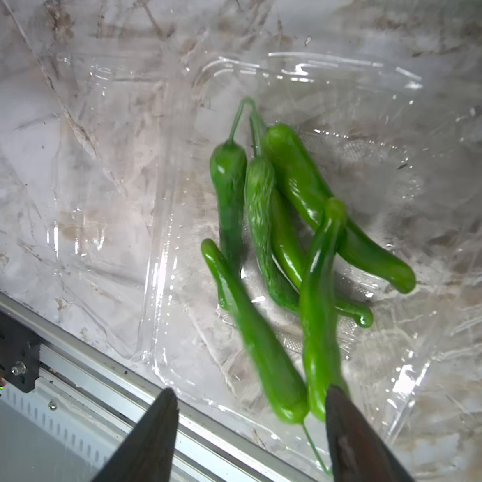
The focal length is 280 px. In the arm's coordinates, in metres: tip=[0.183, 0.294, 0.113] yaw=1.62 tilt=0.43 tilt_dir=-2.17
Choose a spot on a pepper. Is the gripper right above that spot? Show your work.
Pepper: pixel (316, 302)
Spot straight below the gripper: (296, 312)
Gap right in the picture ≈ 0.014 m
Gap up in the picture ≈ 0.018 m
Picture right, in the arm's axes = (cos(yaw), sin(yaw)) = (cos(1.62), sin(1.62)) = (-0.049, 0.999)
Picture up, in the arm's axes = (-sin(yaw), cos(yaw)) = (-0.999, -0.049)
Move = gap right * picture right + gap up * picture up = 0.014 * (-0.049, 0.999) + 0.018 * (-0.999, -0.049) = (-0.019, 0.013) m
Target = tip + move = (0.183, 0.294) + (-0.019, 0.013) = (0.164, 0.307) m
Distance to move = sqrt((-0.019)^2 + 0.013^2) = 0.023 m
Lined up (within 0.02 m)? 0.023 >= 0.02, so no
